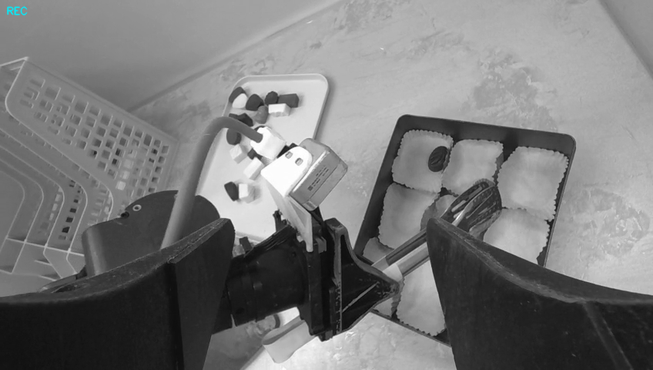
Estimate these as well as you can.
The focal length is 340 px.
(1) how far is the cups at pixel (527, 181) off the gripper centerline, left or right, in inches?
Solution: right: 9.1 inches
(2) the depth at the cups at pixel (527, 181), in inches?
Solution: about 15.4 inches
